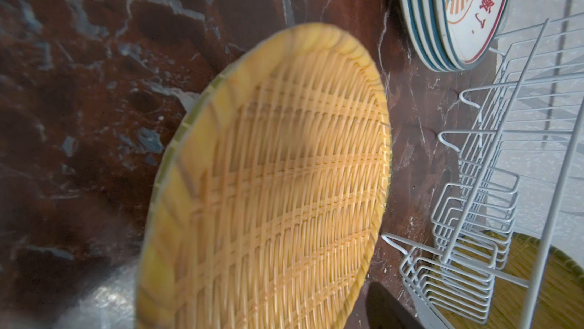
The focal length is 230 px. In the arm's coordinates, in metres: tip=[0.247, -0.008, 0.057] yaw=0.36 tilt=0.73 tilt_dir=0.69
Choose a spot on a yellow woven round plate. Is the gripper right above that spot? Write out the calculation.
Yellow woven round plate: at (269, 196)
Spot straight below the gripper: (250, 266)
Gap right in the image: about 0.013 m
Gap up in the image: about 0.030 m
Image right, in the arm's axes = (cos(yaw), sin(yaw)) = (cos(0.36), sin(0.36)) = (0.936, 0.352)
Image up, in the arm's axes = (-sin(yaw), cos(yaw)) = (-0.352, 0.936)
Move = gap right * image right + gap up * image up = 0.013 * (0.936, 0.352) + 0.030 * (-0.352, 0.936) = (0.002, 0.033) m
New position = tip + move = (0.247, -0.008) + (0.002, 0.033) = (0.249, 0.025) m
Distance to move = sqrt(0.002^2 + 0.033^2) = 0.033 m
Lined up (within 0.02 m)? 0.033 >= 0.02, so no
